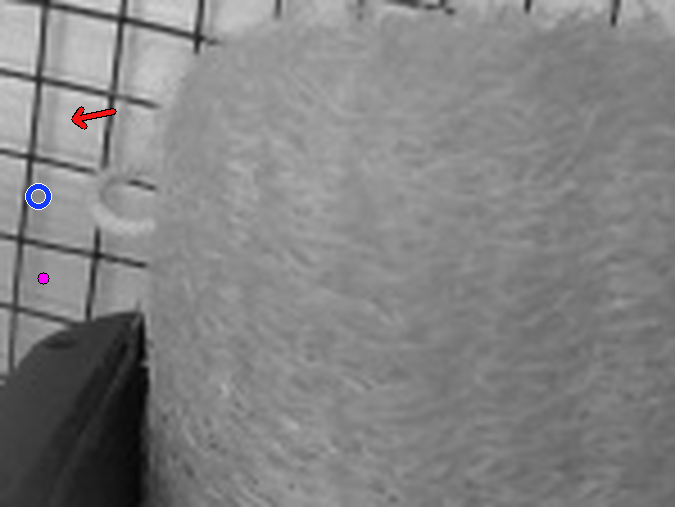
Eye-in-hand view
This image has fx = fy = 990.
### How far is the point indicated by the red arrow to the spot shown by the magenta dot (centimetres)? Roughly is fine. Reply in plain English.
~3 centimeters

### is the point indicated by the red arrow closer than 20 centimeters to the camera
Yes

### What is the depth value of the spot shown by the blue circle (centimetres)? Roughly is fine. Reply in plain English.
Roughly 17 centimeters.

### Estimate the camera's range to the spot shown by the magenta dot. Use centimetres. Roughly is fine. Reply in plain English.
The spot shown by the magenta dot sits about 17 centimeters away.

